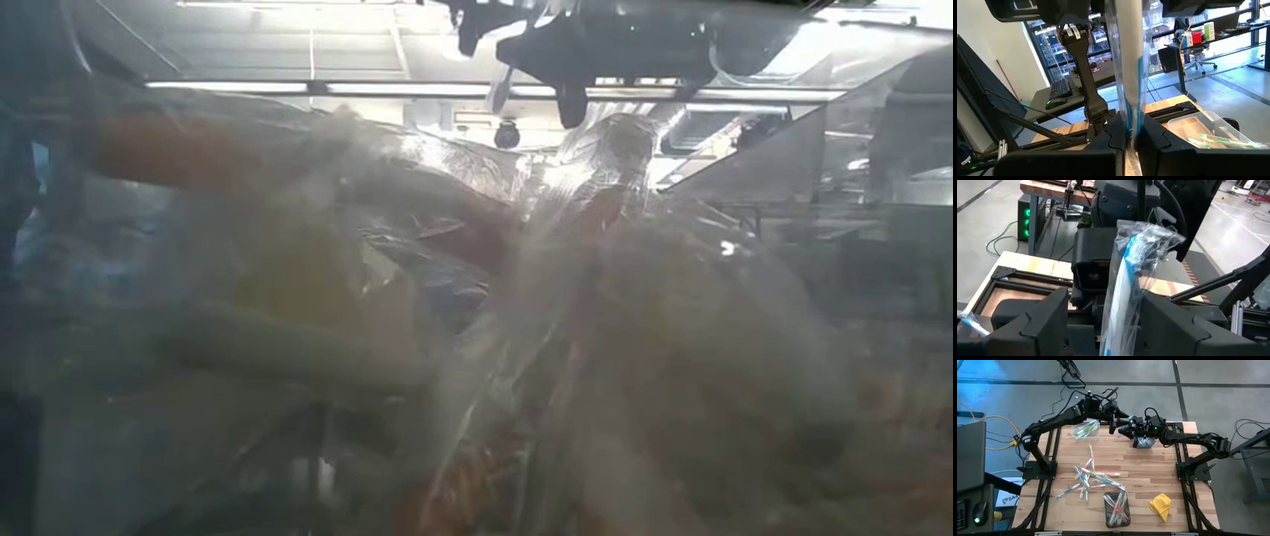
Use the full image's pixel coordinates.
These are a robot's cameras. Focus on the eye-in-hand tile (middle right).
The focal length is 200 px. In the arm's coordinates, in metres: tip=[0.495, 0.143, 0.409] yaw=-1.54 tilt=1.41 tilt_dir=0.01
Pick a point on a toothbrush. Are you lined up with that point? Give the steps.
Toothbrush: at (1126, 276)
Going straight down, the gripper lands at: (1104, 300)
Gap right in the image ≈ 0.006 m
Gap up in the image ≈ -0.006 m (as if seen from straight overhead; perspective puts the point's pixel above the landing spot)
Image right, in the arm's axes = (cos(yaw), sin(yaw)) = (cos(-1.54), sin(-1.54)) = (0.031, -1.000)
Image up, in the arm's axes = (-sin(yaw), cos(yaw)) = (1.000, 0.031)
Move = gap right × image right + gap up × image up = 0.006 × (0.031, -1.000) + (-0.006) × (1.000, 0.031) = (-0.006, -0.006) m
Target = tip + move = (0.495, 0.143) + (-0.006, -0.006) = (0.489, 0.137) m
Length of the move = √((-0.006)² + (-0.006)²) = 0.008 m
Lined up (within 0.02 m)? 0.008 < 0.02, so yes
